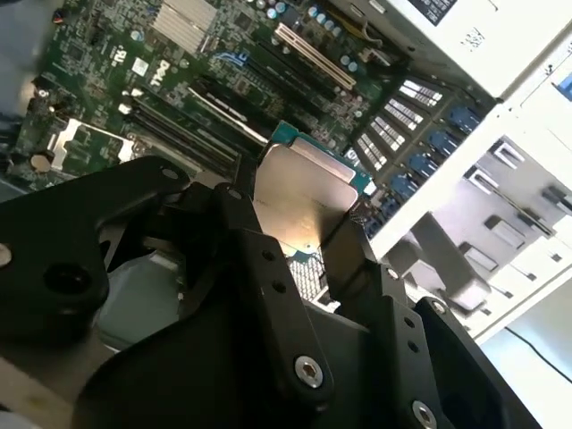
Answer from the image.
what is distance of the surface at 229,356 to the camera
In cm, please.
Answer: 6.9cm or so.
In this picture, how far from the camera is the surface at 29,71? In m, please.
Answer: Close to 0.345m.
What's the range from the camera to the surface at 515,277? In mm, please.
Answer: Roughly 491mm.
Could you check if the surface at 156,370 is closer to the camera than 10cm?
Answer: yep
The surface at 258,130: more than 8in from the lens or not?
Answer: yep
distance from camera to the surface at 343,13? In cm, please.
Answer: The depth is 30.4cm.
